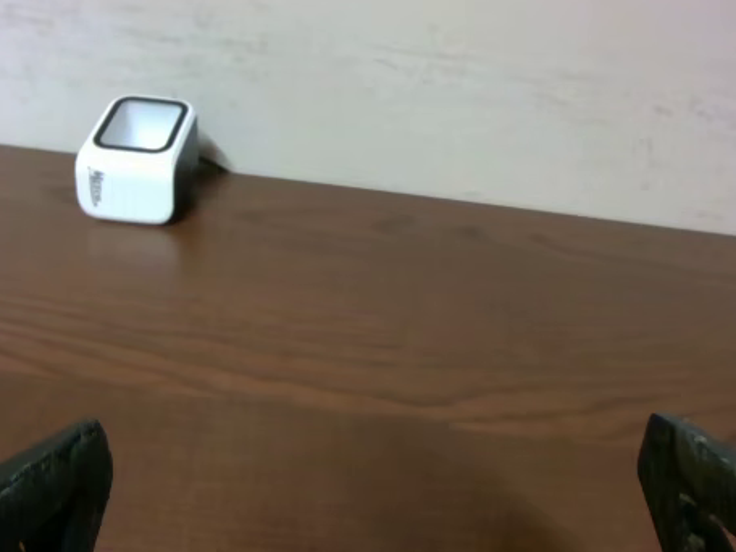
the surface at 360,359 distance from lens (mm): 359
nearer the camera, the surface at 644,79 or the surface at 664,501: surface at 664,501
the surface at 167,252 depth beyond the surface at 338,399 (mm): 121
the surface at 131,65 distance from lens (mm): 544
